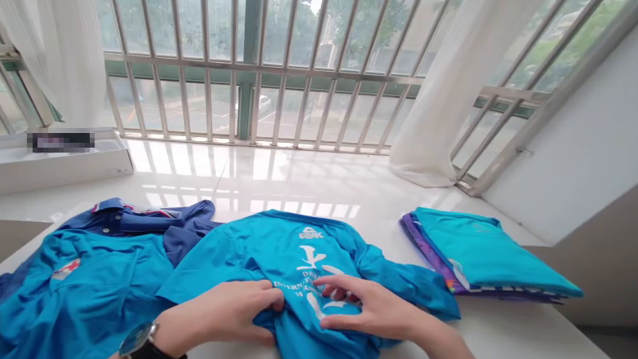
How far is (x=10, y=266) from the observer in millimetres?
319

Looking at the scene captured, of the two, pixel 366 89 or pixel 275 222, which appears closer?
pixel 275 222

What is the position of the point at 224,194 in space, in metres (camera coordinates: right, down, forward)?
(-0.553, 0.118, 1.395)

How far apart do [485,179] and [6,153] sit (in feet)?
5.099

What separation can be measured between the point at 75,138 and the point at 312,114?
93.8 centimetres

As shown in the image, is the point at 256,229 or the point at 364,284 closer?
the point at 364,284

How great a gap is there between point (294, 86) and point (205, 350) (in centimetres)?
105.4

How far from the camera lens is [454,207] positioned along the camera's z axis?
3.463ft

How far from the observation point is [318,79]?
3.319 feet

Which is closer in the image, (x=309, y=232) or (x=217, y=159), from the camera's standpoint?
(x=309, y=232)

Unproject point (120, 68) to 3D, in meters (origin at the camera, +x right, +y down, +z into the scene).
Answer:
(-0.805, -0.599, 0.895)

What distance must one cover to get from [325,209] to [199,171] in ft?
2.547

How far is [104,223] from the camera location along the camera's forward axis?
415 mm

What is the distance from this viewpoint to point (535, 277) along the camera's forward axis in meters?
0.447

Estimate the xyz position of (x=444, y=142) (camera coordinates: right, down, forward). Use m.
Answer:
(0.457, -0.185, 1.060)

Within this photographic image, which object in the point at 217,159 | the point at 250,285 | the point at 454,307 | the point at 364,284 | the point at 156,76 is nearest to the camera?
the point at 250,285

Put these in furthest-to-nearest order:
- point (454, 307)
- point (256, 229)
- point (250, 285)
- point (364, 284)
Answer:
point (256, 229), point (454, 307), point (364, 284), point (250, 285)

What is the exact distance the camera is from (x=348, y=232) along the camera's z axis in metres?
0.536

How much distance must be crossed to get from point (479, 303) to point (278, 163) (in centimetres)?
98.9

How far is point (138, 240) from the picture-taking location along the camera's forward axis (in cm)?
39.3

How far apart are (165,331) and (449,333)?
308mm

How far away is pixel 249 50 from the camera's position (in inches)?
36.48

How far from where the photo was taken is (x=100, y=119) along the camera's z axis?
2.924 feet
